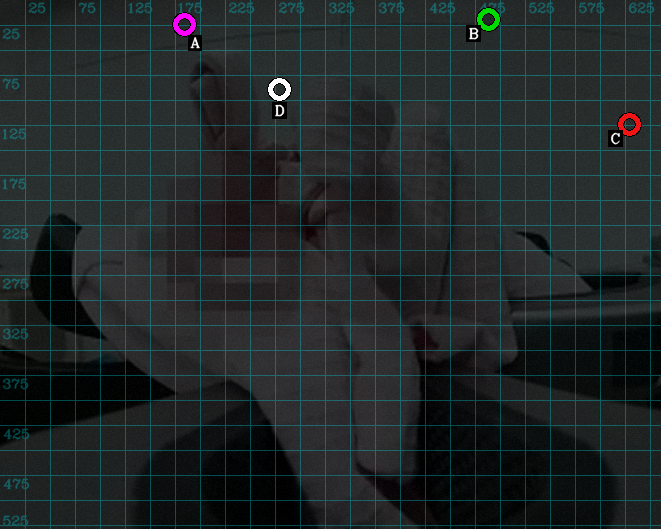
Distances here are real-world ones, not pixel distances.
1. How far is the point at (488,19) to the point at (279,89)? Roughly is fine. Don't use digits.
one hundred eleven centimetres
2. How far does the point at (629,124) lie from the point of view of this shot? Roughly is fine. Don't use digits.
one hundred twenty-four centimetres
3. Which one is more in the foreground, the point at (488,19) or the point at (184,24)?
the point at (488,19)
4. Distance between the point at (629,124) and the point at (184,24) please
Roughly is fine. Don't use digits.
two hundred forty-nine centimetres
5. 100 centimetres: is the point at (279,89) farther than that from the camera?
yes
